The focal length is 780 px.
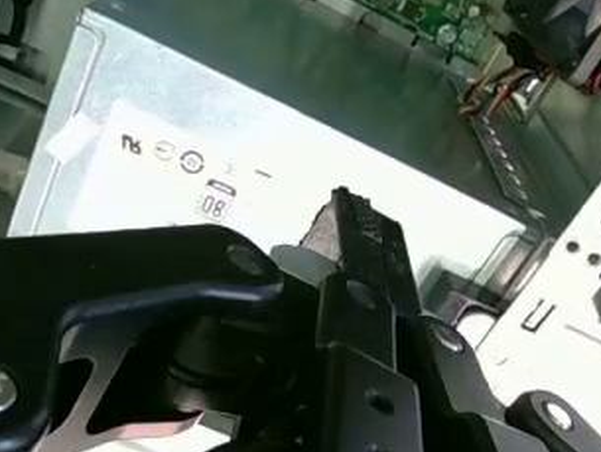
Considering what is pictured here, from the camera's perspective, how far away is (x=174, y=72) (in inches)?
8.16

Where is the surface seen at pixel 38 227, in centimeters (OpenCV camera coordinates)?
(-7.7, 0.1, 23.0)

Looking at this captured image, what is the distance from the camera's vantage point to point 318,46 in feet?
0.927

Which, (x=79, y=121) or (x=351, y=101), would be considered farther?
(x=351, y=101)

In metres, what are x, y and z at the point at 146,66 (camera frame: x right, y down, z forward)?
(-0.040, -0.041, 0.207)

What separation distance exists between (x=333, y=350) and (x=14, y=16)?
30.2 cm

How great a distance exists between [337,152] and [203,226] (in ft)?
0.321

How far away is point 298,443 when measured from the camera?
0.303ft

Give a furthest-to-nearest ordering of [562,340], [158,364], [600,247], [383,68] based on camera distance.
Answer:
1. [562,340]
2. [383,68]
3. [600,247]
4. [158,364]

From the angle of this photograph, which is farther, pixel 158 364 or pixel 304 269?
pixel 304 269

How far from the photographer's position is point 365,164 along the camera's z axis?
0.710ft

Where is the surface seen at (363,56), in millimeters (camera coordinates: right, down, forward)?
(24, -63, 298)

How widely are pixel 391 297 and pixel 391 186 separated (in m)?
0.091

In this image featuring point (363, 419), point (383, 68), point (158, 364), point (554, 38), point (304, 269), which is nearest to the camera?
point (363, 419)

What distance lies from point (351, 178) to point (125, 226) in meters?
0.068

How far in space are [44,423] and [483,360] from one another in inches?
6.78

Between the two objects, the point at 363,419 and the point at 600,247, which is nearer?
the point at 363,419

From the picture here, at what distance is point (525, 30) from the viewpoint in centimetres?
25.7

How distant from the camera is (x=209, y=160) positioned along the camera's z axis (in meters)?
0.218

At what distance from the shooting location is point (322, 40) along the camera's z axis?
0.290 m

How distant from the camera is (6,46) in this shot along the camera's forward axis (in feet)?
1.173

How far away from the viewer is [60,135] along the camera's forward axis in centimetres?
21.6

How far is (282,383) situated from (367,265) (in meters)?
0.033
